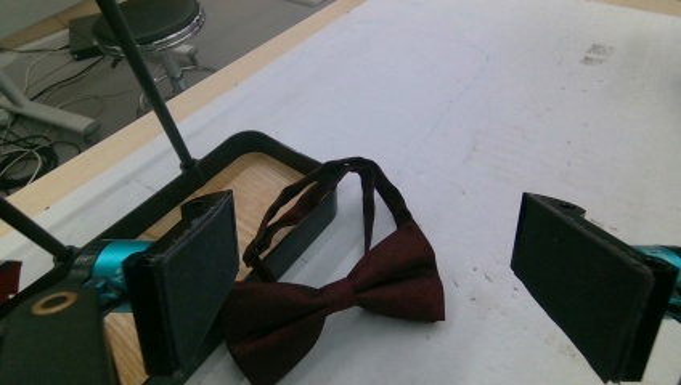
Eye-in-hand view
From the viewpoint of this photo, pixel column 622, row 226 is 9.2 inches away.
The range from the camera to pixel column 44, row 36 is 73.5 inches.
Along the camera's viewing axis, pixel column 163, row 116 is 8.2 inches out.
